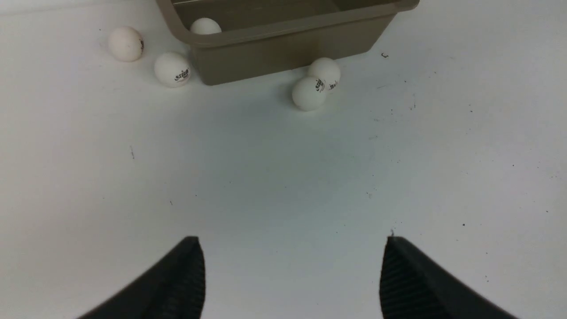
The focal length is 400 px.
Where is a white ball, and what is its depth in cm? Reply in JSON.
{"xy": [125, 38], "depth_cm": 45.9}
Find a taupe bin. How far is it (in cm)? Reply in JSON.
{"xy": [280, 33], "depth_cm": 41.5}
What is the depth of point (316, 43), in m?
0.474
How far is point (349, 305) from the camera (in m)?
0.344
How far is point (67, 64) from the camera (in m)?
0.461
